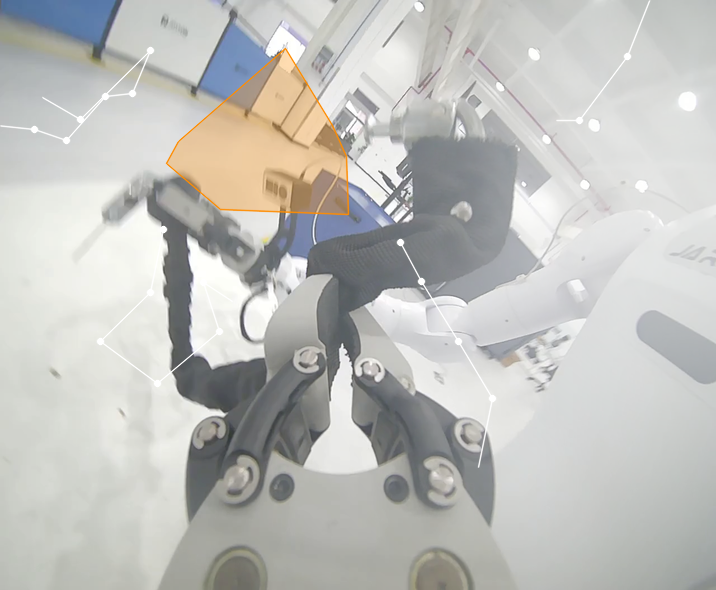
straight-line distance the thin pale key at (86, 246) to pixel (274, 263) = 12.3 in
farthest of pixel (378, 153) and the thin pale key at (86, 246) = pixel (378, 153)
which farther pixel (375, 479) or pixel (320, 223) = pixel (320, 223)
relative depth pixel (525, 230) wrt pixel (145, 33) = 159.1 in
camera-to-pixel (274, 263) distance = 14.1 in
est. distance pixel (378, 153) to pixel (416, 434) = 283.0 in
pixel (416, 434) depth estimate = 2.7 in
